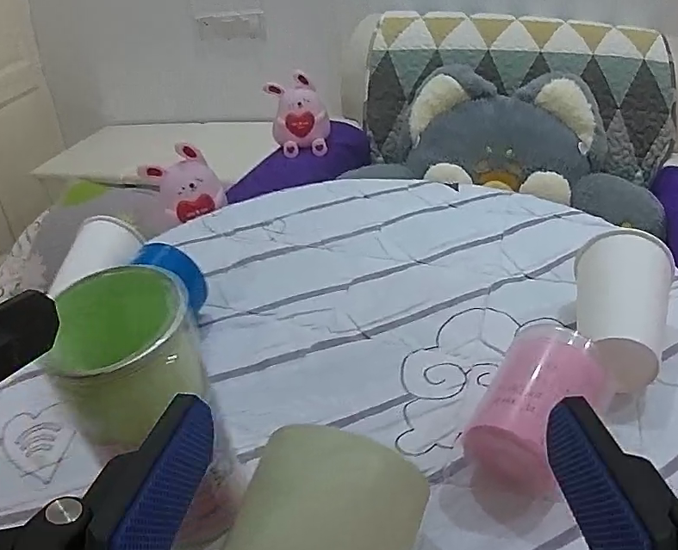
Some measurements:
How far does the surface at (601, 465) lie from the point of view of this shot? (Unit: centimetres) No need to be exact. around 8 cm
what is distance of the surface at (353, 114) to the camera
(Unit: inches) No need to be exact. around 46 in
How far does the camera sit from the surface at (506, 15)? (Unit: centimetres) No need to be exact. around 108 cm
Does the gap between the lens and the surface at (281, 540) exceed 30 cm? no
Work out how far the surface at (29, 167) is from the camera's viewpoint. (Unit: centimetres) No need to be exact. around 182 cm
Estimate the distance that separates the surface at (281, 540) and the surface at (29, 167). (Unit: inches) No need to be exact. around 82 in
